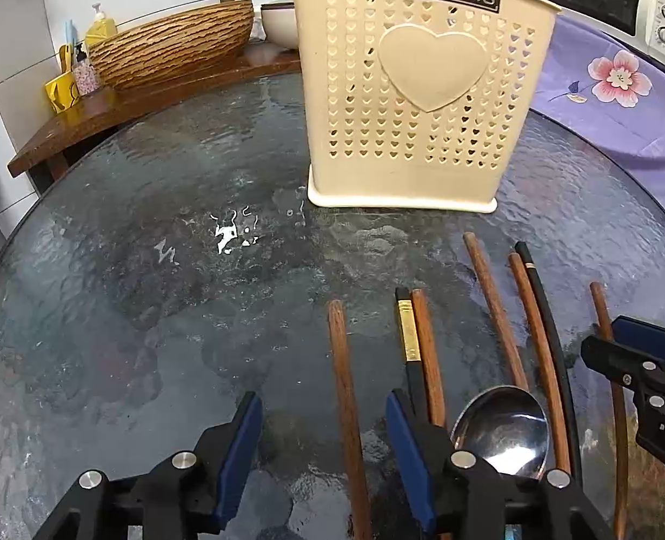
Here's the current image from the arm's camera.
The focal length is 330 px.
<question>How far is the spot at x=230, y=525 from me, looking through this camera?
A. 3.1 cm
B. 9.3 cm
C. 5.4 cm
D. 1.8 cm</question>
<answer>B</answer>
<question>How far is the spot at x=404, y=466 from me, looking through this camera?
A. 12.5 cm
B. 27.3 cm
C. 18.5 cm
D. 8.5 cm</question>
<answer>D</answer>
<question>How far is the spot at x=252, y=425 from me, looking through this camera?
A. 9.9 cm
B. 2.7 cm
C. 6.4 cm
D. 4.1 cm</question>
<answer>A</answer>
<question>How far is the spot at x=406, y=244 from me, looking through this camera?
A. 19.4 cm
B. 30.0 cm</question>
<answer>A</answer>
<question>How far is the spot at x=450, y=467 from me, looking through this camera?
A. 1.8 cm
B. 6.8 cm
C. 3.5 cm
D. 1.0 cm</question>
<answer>B</answer>
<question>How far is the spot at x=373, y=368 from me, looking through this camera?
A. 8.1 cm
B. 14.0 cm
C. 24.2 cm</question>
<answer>B</answer>
